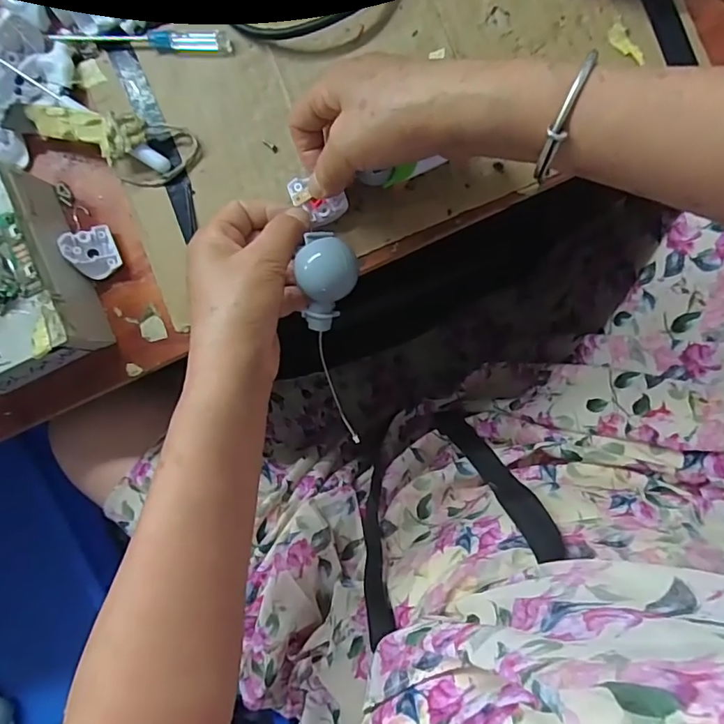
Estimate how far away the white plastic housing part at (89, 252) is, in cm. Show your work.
Edges: (80, 230), (101, 280)
Physical size across the line of sight ≈ 3.7 cm
Size in pixels = √((101 − 80)² + (280 − 230)²) = 54 px
Focal length ≈ 520 px
Distance from the camera = focal length × physical size / size in pixels = 520 × 3.7 / 54 = 35.6 cm
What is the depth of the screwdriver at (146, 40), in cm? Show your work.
Edges: (50, 39), (231, 43)
Physical size across the line of sight ≈ 11.8 cm
Size in pixels = √((231 − 50)² + (43 − 39)²) = 181 px
Distance from the camera = focal length × physical size / size in pixels = 520 × 11.8 / 181 = 33.9 cm
